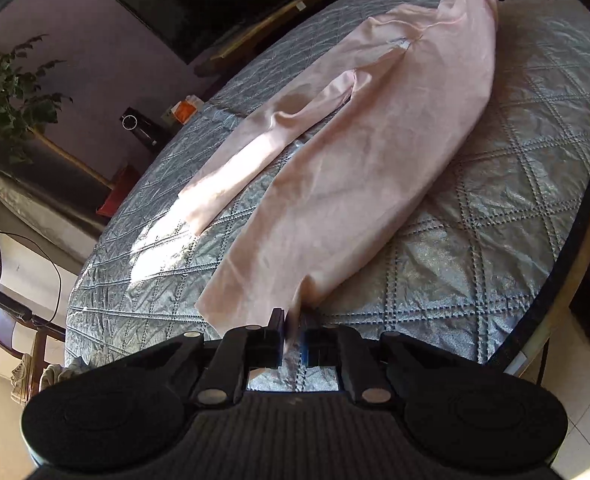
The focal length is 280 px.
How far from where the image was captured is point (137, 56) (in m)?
0.970

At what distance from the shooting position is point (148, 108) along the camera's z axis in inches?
44.99

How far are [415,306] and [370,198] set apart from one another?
7.1 cm

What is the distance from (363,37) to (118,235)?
54.2 centimetres

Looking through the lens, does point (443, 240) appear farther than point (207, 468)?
Yes

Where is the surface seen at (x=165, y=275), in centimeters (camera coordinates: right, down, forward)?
(-14.4, 3.9, 28.7)

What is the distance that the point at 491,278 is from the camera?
4.54 inches

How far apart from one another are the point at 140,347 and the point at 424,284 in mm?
283

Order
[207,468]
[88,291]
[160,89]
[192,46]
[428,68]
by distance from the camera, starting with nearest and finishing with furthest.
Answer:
[207,468], [428,68], [88,291], [192,46], [160,89]

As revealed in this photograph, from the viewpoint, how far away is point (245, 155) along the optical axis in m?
0.290

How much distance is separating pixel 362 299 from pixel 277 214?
8.9 centimetres

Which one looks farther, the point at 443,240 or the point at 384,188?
the point at 384,188

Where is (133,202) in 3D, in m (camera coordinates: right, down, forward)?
(-0.323, -0.078, 0.490)

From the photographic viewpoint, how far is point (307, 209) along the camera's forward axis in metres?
0.191

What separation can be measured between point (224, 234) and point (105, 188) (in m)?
1.044

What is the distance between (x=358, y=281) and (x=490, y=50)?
252mm

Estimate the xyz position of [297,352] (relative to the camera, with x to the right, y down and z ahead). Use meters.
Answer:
(0.002, 0.067, 0.158)

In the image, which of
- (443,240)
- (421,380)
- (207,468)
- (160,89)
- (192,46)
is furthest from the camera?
(160,89)

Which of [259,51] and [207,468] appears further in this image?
[259,51]

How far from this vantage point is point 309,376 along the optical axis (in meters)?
0.147

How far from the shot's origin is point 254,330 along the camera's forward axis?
10.5cm

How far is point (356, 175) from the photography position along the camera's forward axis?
181 millimetres

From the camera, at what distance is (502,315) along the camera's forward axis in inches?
4.09
